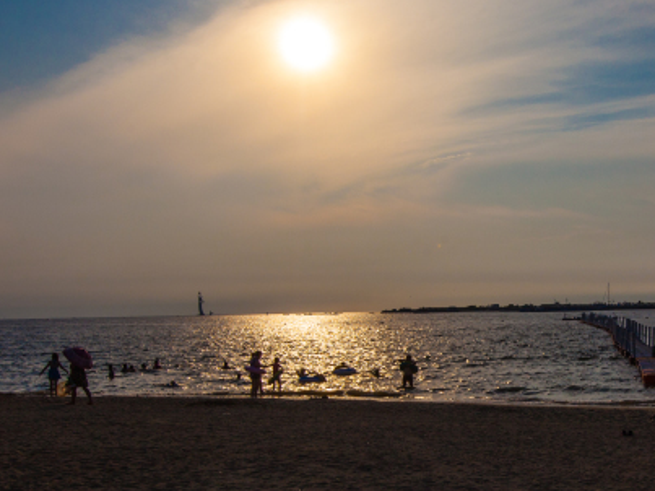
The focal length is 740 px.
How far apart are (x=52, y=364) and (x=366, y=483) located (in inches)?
832

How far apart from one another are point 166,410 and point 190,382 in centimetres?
2317

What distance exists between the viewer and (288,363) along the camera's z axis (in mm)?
76881

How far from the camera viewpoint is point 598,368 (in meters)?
49.8

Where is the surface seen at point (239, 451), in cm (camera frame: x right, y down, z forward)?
(-179, 451, 1632)

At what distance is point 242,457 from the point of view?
50.7ft

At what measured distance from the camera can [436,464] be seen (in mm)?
13940

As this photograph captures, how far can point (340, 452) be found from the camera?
51.4 ft

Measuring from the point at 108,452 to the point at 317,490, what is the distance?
6.27 metres

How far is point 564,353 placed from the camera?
67.5 metres

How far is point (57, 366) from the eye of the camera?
3193 cm

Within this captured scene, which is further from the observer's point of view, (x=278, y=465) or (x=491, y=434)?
(x=491, y=434)

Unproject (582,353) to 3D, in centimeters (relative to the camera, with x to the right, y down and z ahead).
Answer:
(2441, 1045, 6687)

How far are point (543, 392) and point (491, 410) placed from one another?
1280cm

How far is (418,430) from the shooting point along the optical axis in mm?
19117

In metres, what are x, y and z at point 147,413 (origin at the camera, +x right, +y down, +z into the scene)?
(-5.36, 5.41, 24.39)

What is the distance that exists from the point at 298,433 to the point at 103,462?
202 inches

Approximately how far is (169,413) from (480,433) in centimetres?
1078

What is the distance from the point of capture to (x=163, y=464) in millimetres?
14902
